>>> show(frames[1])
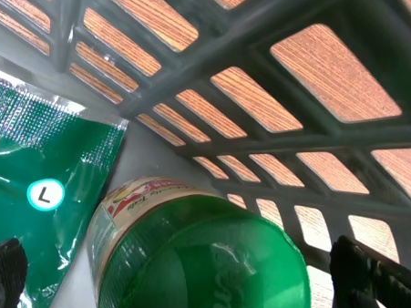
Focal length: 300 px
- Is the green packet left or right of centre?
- Left
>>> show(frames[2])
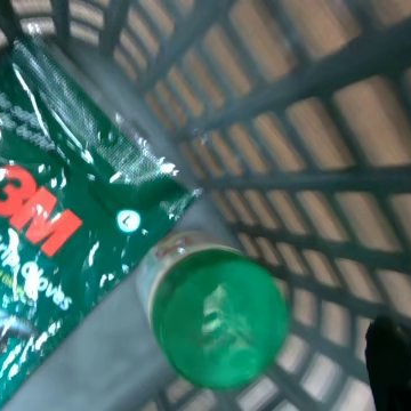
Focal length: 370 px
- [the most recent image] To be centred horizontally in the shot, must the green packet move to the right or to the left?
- Right
